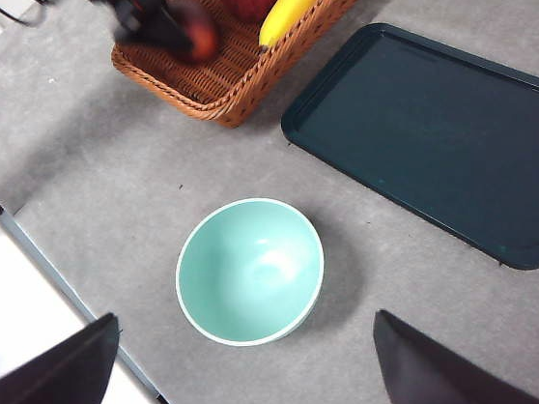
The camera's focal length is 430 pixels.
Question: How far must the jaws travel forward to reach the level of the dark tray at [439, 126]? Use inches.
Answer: 11.6

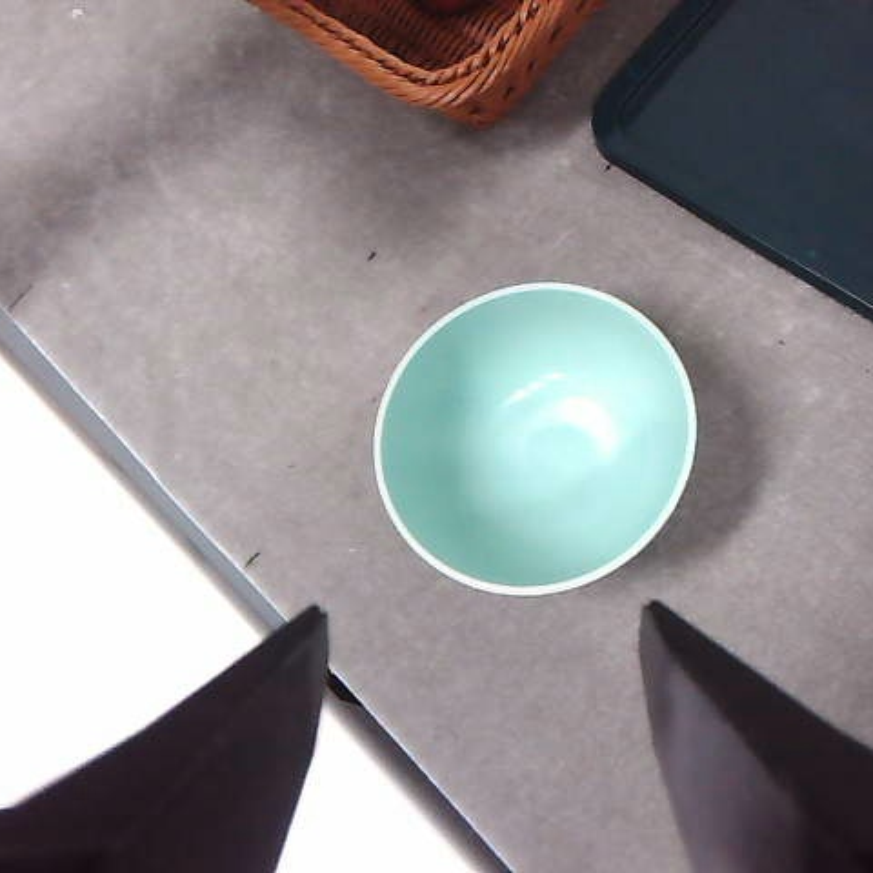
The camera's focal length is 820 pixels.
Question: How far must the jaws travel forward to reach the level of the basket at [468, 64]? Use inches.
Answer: 11.0

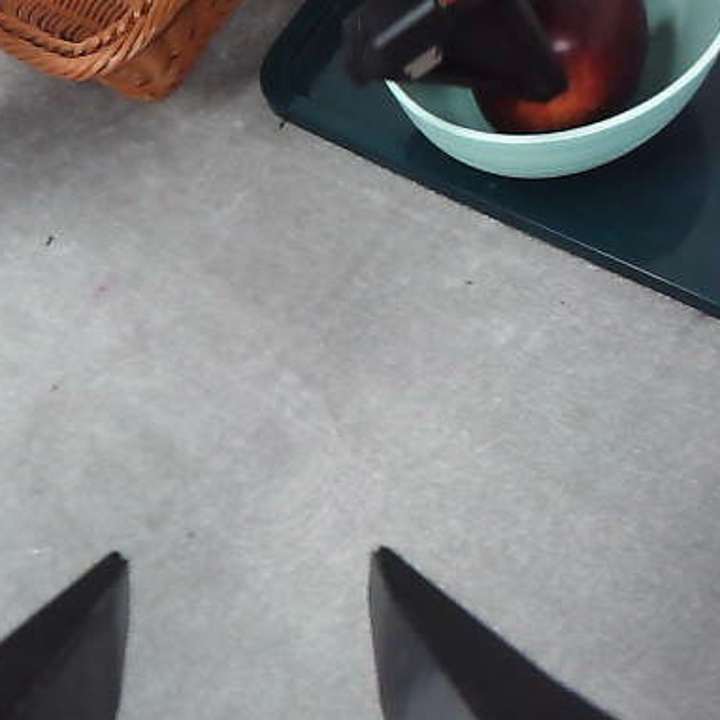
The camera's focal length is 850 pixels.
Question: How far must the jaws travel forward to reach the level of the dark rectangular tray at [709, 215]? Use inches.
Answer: 7.7

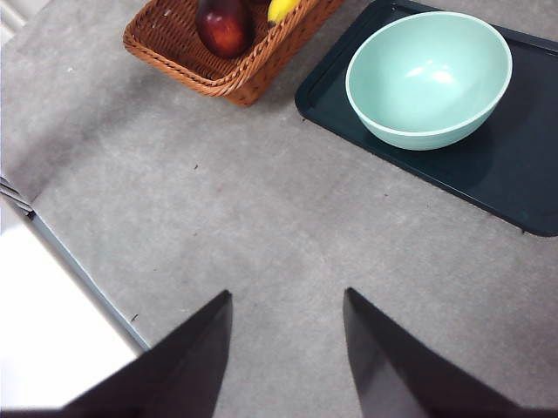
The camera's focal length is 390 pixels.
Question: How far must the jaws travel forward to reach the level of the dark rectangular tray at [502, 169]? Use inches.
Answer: 7.7

